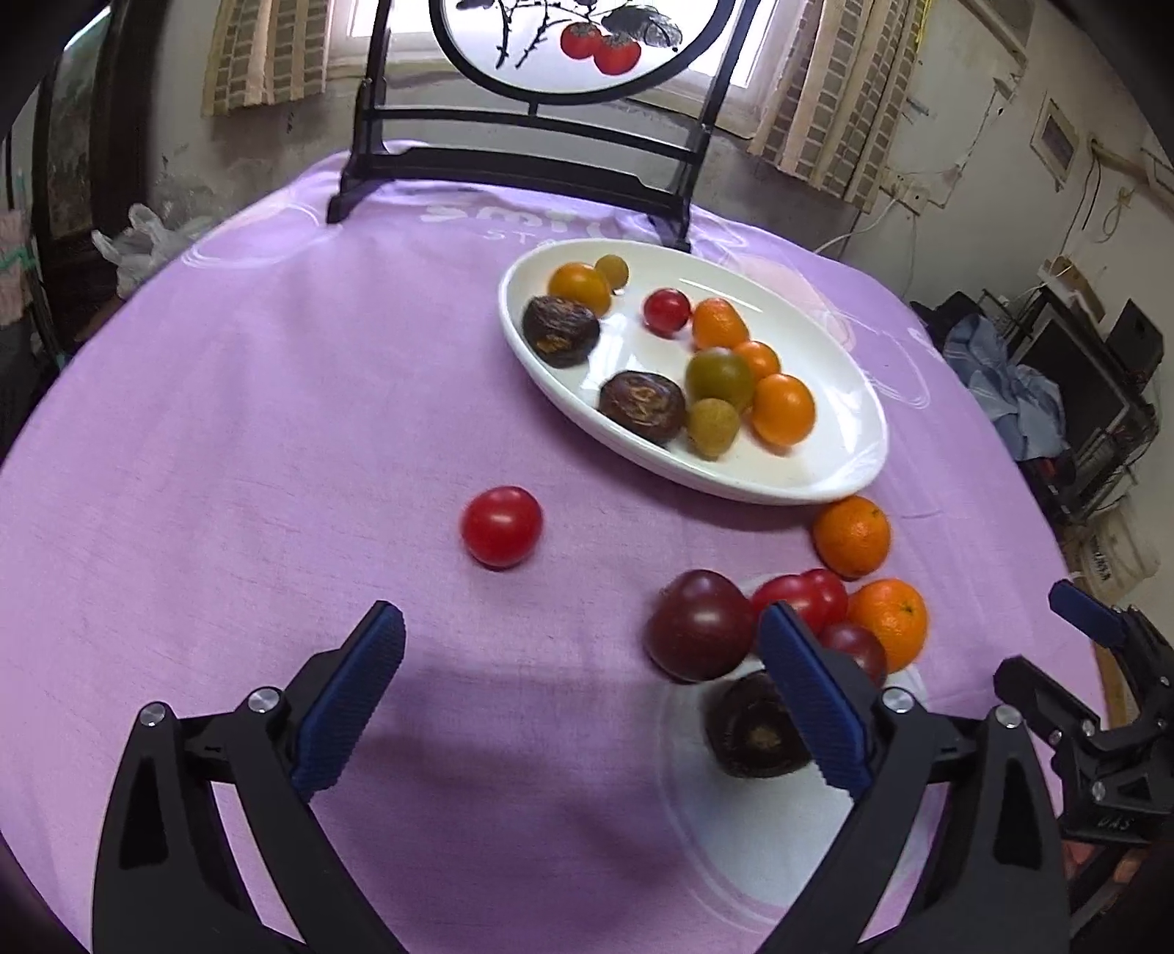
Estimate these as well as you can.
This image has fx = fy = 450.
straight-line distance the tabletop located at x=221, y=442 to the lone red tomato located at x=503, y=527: 6 inches.
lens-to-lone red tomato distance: 6 inches.
